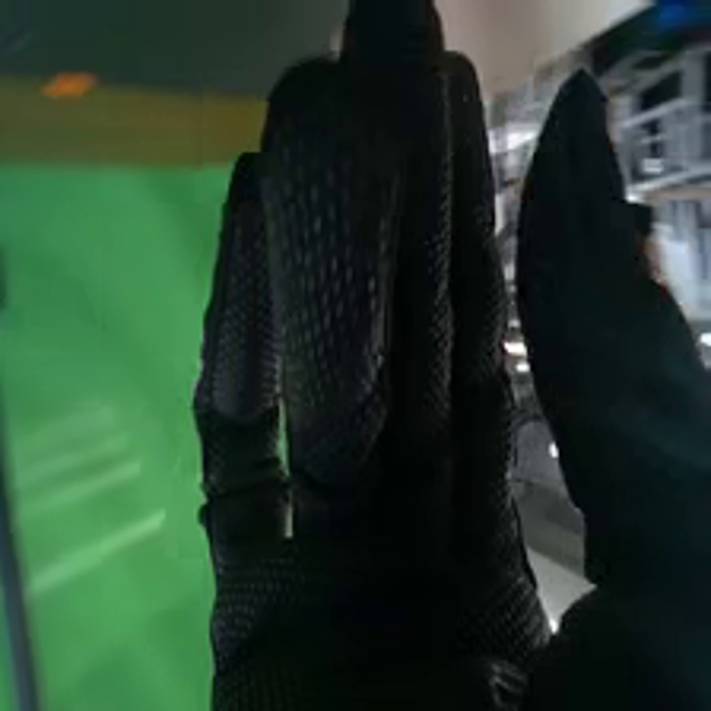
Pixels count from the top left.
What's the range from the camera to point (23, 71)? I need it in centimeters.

21.3

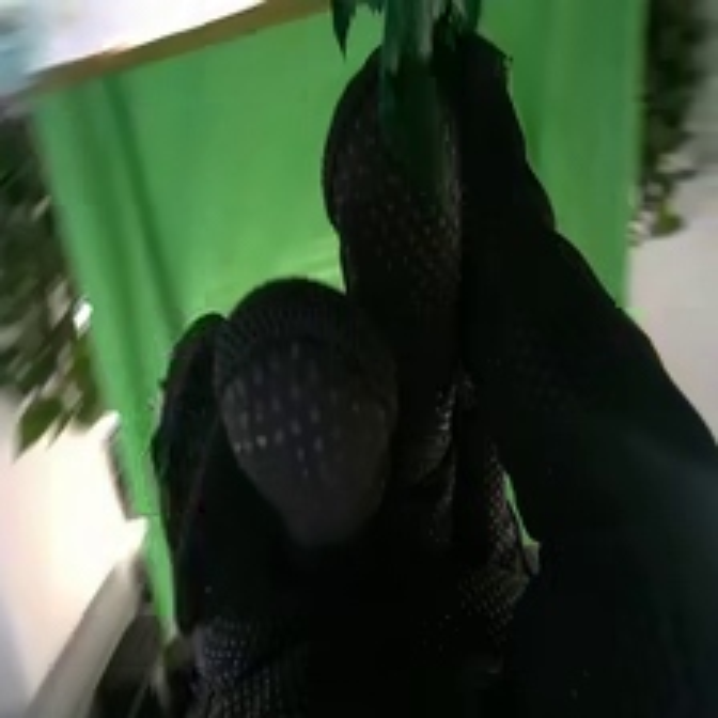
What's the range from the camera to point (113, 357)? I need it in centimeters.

130.0

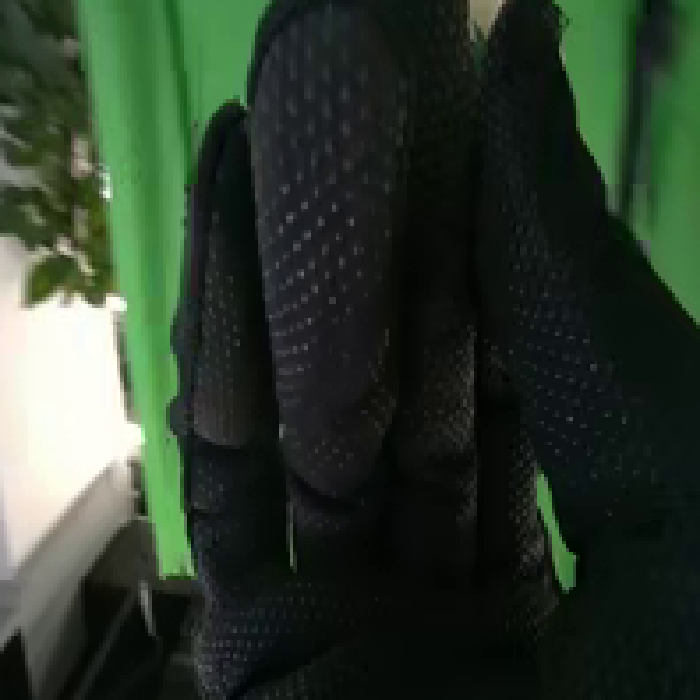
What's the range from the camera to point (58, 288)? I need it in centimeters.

258.9

